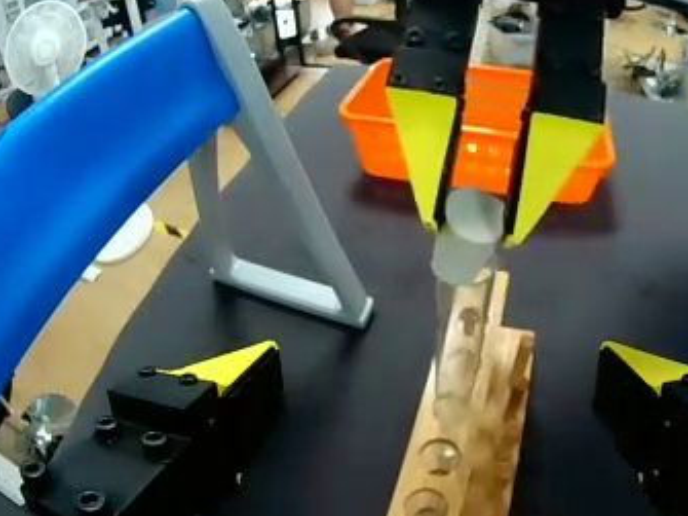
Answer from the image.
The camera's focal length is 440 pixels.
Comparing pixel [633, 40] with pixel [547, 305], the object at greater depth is pixel [633, 40].
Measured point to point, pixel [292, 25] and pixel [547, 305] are 2.7 m apart.
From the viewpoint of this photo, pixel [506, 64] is 2.2 m away.
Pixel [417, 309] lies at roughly 0.4 m from the camera.
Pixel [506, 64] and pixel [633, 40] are 1.4 m apart.
